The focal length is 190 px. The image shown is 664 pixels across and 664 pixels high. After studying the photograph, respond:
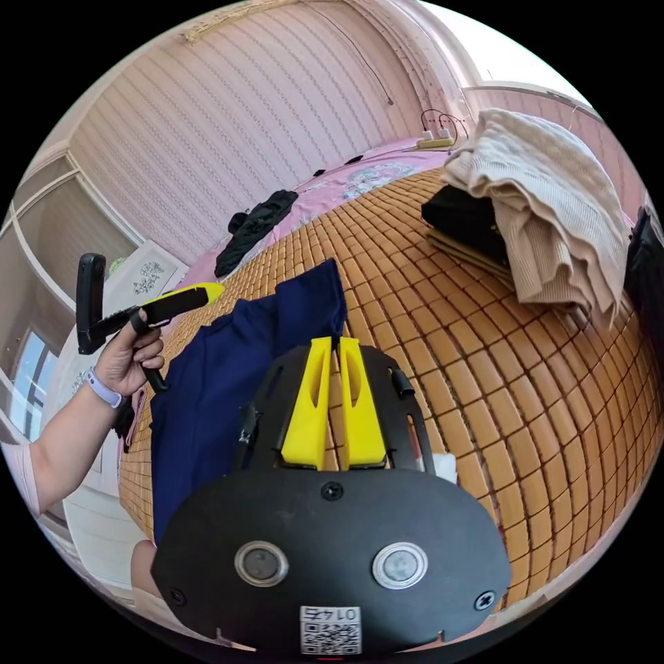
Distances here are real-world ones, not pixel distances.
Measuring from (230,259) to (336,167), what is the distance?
0.863m

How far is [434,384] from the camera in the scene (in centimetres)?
14.3

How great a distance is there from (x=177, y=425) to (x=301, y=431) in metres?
0.372

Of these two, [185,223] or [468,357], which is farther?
[185,223]

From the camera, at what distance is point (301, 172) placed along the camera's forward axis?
3.329ft

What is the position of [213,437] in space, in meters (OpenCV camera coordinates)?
(-0.164, 0.139, 0.224)

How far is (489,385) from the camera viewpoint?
0.119m

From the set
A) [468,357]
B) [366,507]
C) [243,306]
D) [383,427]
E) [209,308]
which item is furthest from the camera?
[209,308]

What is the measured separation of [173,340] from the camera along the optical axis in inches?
22.13

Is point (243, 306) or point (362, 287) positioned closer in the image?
point (362, 287)

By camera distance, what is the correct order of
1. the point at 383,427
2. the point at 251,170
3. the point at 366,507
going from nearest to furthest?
1. the point at 366,507
2. the point at 383,427
3. the point at 251,170

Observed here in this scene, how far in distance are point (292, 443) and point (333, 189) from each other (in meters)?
0.783

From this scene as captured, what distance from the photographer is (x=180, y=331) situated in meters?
0.555

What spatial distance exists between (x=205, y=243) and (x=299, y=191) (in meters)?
0.927

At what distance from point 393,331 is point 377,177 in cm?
60.1

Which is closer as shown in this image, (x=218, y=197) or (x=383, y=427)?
(x=383, y=427)

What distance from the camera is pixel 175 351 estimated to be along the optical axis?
0.491 metres

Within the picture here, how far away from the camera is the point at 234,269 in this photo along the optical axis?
22.95 inches

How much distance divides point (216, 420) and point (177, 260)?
1689 millimetres

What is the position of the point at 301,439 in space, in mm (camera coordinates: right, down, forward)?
(-10, 36, 63)

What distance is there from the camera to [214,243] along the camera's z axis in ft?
4.145

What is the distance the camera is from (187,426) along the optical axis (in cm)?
26.2

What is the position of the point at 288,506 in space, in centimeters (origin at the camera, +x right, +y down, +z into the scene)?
(-1.1, 4.5, 4.0)
